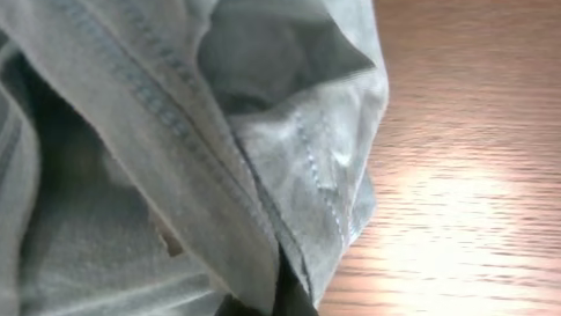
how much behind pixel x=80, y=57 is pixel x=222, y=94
That's about 2.2 centimetres.
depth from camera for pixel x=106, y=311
Approximately 13.5 centimetres.
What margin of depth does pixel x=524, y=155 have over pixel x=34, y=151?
Something like 2.6 centimetres.
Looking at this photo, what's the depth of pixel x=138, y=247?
Approximately 13.0 centimetres.
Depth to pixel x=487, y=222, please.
The camera is 16.4 centimetres from pixel x=487, y=222.
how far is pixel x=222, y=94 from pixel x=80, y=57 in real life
They're about 4.2 centimetres apart.
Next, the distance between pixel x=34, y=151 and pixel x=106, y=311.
About 6.3 centimetres apart.
